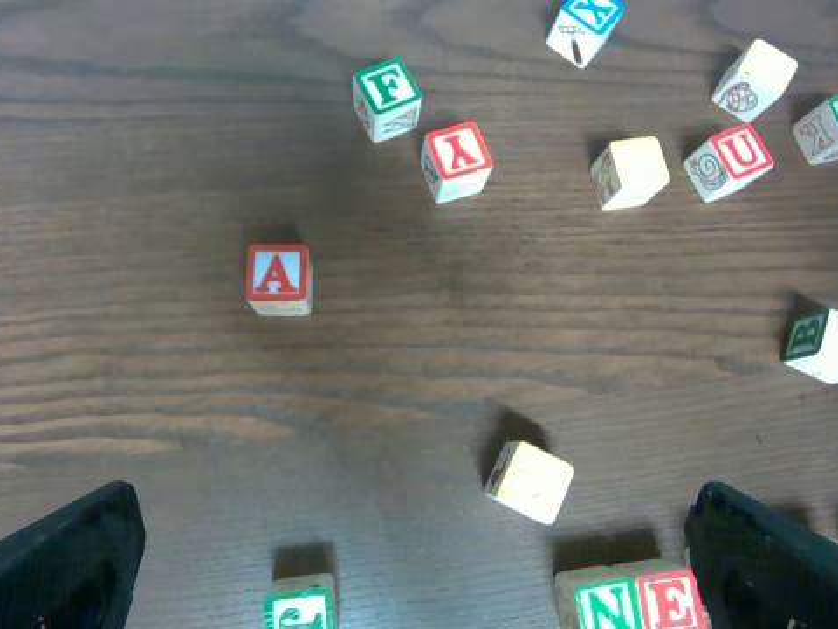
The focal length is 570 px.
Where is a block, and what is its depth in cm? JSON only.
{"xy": [533, 474], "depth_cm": 27.3}
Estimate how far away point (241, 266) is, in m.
0.316
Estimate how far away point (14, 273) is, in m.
0.305
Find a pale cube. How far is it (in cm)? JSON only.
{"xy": [629, 172], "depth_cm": 31.6}
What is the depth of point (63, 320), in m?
0.301
